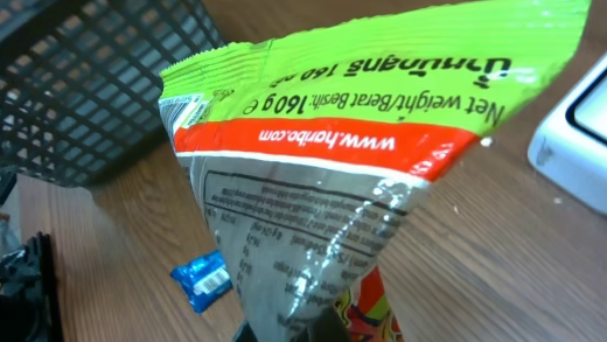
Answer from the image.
Query: Which of the two, point column 600, row 109 or point column 61, row 145, is further from the camera?
Result: point column 61, row 145
Query: Determine whether point column 0, row 334 is positioned at a distance of less than 100 centimeters from the camera.
Result: yes
Query: I need to know which is nearer the camera, point column 453, row 175 or point column 503, row 304.
Result: point column 503, row 304
Query: please estimate depth for point column 601, row 18
(Unit: cm)
Result: about 41.0 centimeters
Query: Where along the depth axis is point column 125, row 234, counting from the camera, in cm?
Result: about 55.0 centimeters
Query: Not the pixel distance, the real one: how far is point column 125, row 234 from point column 600, row 109, in cm?
Result: about 57.8 centimeters
